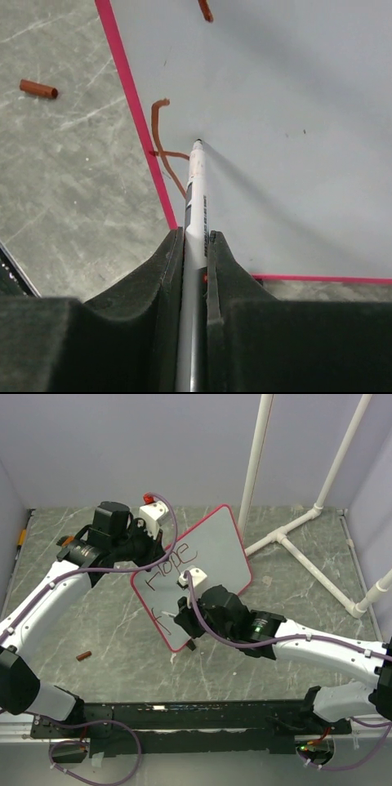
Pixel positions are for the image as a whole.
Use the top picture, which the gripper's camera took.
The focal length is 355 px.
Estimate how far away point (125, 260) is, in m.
0.328
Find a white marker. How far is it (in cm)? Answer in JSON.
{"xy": [194, 192], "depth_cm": 15.5}
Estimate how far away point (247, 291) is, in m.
0.085
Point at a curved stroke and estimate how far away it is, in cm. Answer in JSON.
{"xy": [155, 123], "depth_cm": 17.7}
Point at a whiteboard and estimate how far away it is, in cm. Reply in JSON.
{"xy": [349, 163], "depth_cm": 18.5}
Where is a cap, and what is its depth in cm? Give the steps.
Location: (37, 89)
Edge pixels: (19, 85), (58, 95)
Size in pixels = sqrt((58 - 19)**2 + (95 - 85)**2) = 40 px
True size ~ 4.3 cm
Depth = focal length * true size / size in pixels = 355 * 4.3 / 40 = 38.2 cm
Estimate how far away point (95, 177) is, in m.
0.349
